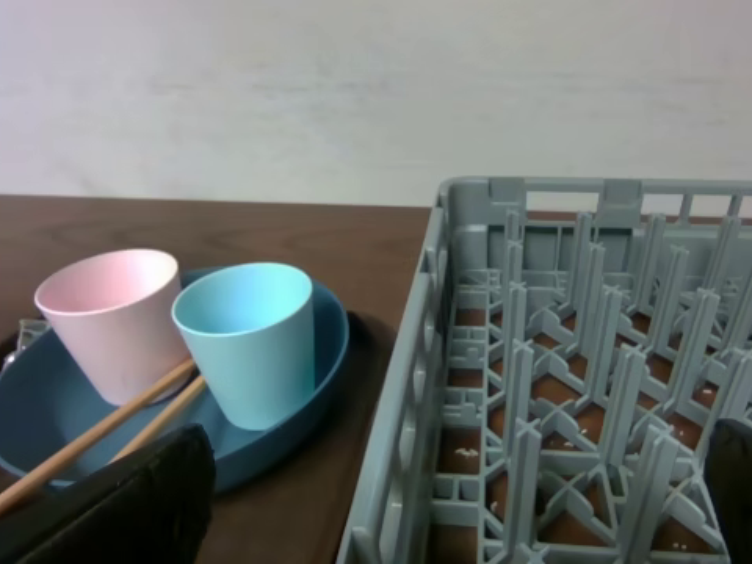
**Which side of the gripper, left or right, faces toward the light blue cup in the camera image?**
left

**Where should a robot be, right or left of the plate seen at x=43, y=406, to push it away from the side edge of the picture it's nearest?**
left

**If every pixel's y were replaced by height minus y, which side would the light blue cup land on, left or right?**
left

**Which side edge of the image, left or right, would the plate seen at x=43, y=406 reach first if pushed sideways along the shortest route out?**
left

